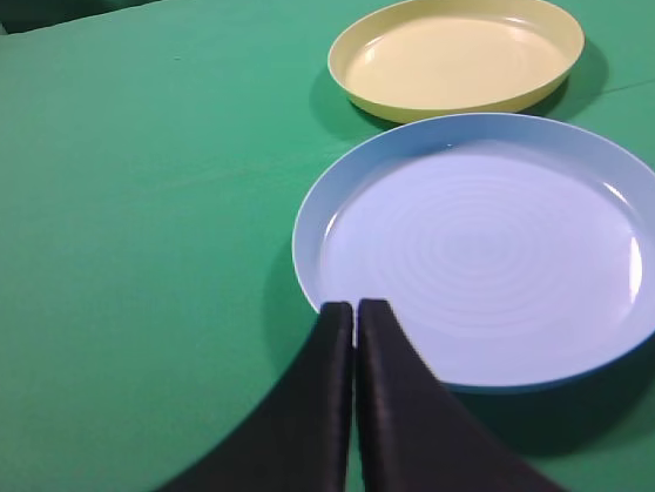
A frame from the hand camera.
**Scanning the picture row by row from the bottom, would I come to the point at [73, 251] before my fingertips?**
No.

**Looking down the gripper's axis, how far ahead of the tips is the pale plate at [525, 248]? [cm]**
Roughly 18.0 cm ahead of the tips.

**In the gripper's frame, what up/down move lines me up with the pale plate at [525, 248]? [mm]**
Go 68 mm down.

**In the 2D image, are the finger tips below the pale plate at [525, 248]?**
Yes.

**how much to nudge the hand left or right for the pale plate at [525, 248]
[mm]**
Close to 93 mm to the right.

